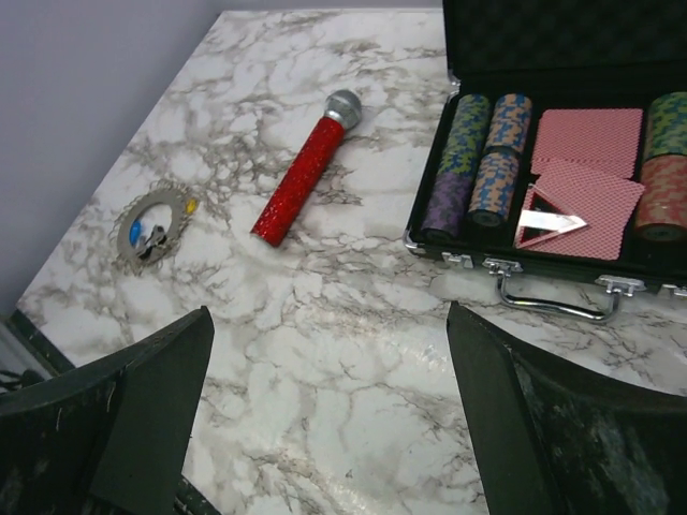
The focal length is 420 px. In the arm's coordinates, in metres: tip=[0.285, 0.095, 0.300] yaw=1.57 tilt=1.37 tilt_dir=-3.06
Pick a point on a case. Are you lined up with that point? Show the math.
Case: at (573, 54)
Going straight down, the gripper lands at: (463, 415)
Offset right in the picture ≈ 0.170 m
Offset up in the picture ≈ 0.335 m
Picture right, in the arm's axes = (cos(yaw), sin(yaw)) = (cos(1.57), sin(1.57)) = (0.001, 1.000)
Picture up, in the arm's axes = (-sin(yaw), cos(yaw)) = (-1.000, 0.001)
Move = offset right × picture right + offset up × picture up = 0.170 × (0.001, 1.000) + 0.335 × (-1.000, 0.001) = (-0.335, 0.170) m
New position = tip + move = (0.285, 0.095) + (-0.335, 0.170) = (-0.050, 0.265) m
Distance to move = √((-0.335)² + 0.170²) = 0.376 m
Lined up (within 0.02 m)? 0.376 ≥ 0.02, so no
